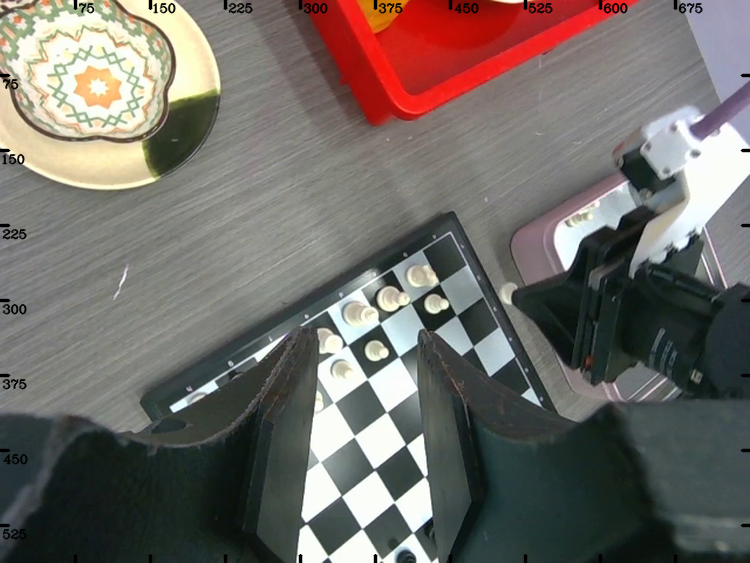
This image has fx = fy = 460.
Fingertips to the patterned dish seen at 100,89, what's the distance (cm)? 28.0 cm
